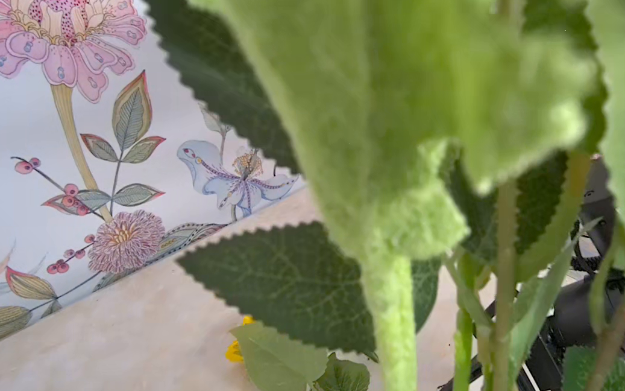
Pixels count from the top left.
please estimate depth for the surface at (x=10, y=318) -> 51.3 centimetres.
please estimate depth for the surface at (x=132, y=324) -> 49.9 centimetres.
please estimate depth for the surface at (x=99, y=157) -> 51.3 centimetres.
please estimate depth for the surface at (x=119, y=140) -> 52.2 centimetres.
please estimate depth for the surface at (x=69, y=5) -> 44.6 centimetres.
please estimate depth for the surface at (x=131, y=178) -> 54.7 centimetres.
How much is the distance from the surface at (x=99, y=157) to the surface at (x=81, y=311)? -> 16.0 centimetres.
